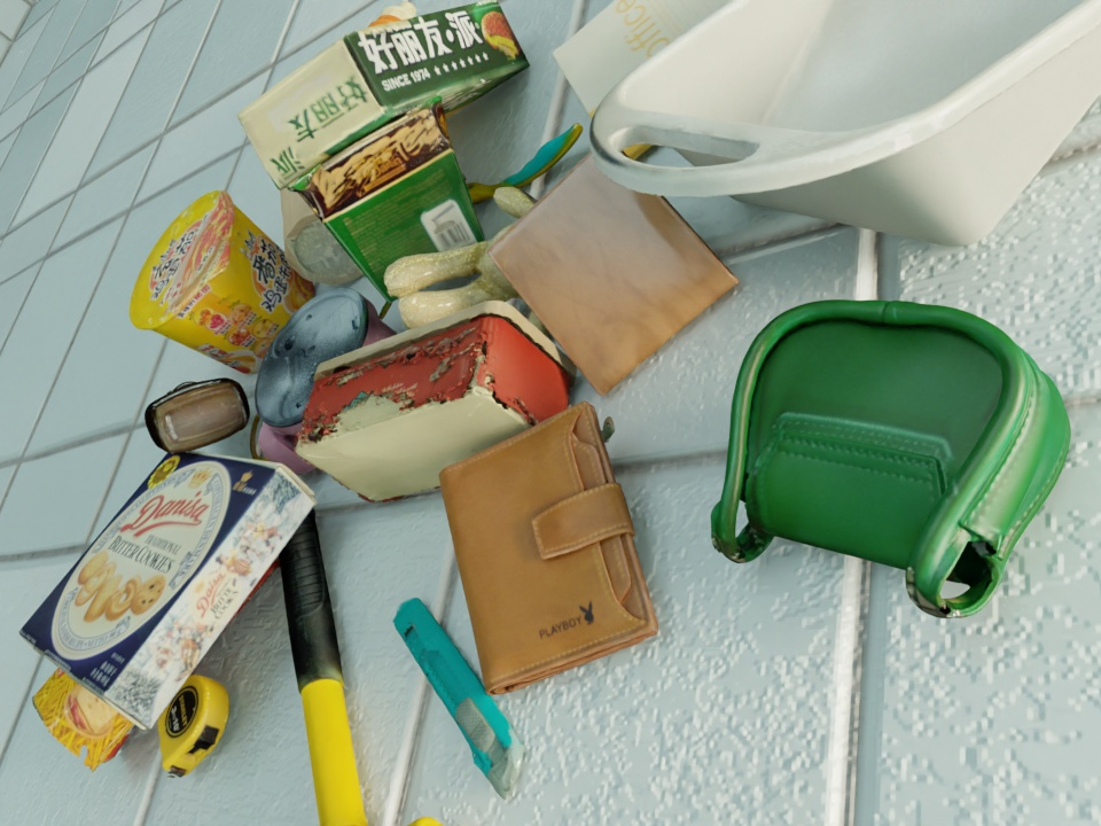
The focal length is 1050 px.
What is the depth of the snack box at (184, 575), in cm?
73.3
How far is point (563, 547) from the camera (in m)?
0.54
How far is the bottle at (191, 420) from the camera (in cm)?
86.3
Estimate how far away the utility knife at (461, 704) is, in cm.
58.3
